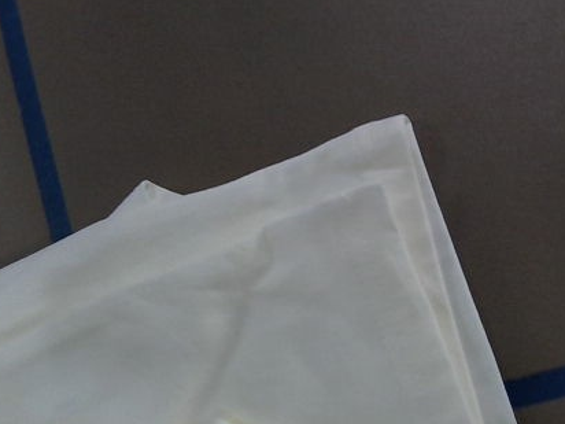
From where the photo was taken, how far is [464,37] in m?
0.23

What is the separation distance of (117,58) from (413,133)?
5.07 inches

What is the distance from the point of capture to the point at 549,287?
21.0 cm

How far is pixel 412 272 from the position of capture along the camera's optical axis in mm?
215

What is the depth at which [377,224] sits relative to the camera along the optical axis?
0.22 m

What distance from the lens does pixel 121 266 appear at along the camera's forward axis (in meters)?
0.25

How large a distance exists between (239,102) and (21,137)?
0.10 metres

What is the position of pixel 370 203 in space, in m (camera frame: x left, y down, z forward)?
(-0.031, -0.003, 0.220)

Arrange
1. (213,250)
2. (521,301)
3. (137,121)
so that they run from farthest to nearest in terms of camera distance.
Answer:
(137,121) → (213,250) → (521,301)

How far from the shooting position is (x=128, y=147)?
265mm

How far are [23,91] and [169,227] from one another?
96mm

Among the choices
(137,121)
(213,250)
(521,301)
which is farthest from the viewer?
(137,121)

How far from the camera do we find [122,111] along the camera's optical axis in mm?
267

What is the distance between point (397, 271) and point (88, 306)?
120 millimetres

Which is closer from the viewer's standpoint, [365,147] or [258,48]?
[365,147]

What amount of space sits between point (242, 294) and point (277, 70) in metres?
0.09

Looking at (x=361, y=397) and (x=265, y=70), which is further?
(x=265, y=70)

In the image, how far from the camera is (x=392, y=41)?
236 mm

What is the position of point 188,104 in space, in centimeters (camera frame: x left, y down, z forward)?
(3.7, -4.3, 25.9)

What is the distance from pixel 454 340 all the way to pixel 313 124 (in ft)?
0.31

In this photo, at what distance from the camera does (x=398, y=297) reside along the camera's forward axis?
21.4 cm

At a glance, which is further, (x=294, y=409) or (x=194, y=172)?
(x=194, y=172)

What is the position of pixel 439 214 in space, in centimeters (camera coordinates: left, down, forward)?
(-5.5, 0.1, 21.8)
